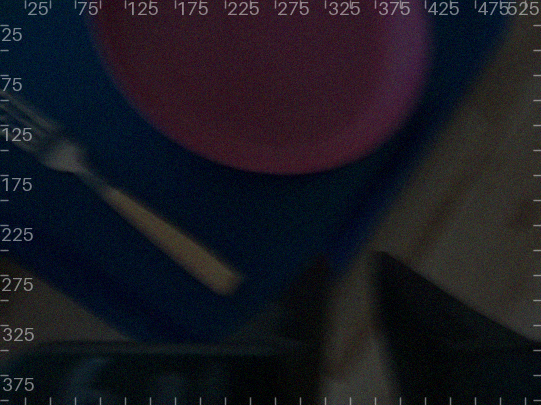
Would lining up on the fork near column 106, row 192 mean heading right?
No.
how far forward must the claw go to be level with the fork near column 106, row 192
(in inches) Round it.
Ignoring sideways offset, the fork near column 106, row 192 is ahead of the fingertips along the gripper's pointing direction by 6 inches.
